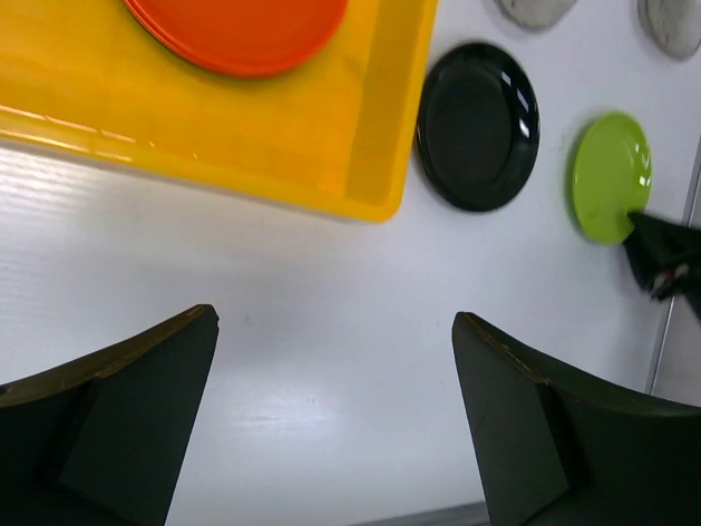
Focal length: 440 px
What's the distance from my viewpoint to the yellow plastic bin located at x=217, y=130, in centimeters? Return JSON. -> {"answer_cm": 29.5}
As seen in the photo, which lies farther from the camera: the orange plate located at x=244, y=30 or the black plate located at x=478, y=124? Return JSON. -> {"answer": "black plate"}
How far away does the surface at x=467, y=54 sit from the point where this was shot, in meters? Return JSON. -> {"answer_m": 0.378}
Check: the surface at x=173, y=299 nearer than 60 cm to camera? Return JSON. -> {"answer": true}
